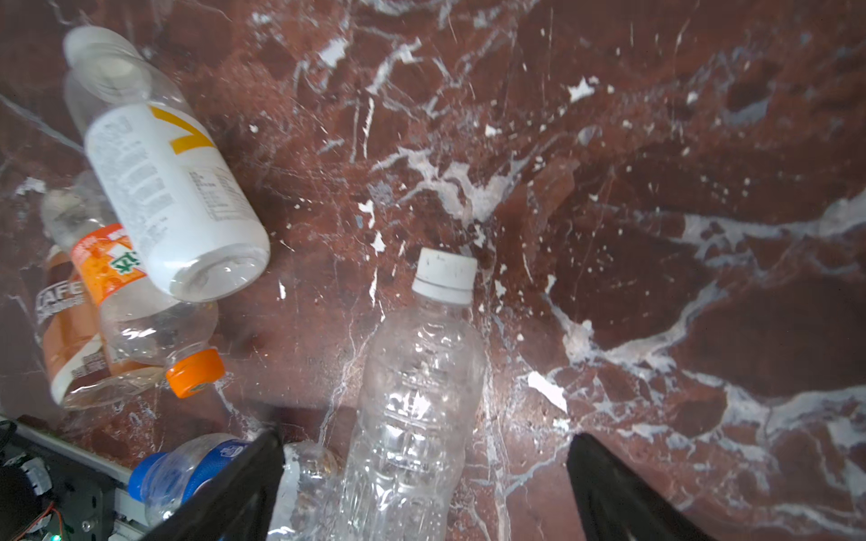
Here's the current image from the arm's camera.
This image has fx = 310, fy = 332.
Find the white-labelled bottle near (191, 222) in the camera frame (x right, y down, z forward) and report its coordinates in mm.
(-126, -26, 167)
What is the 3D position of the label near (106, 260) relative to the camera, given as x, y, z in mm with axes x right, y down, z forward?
(-198, -8, 192)
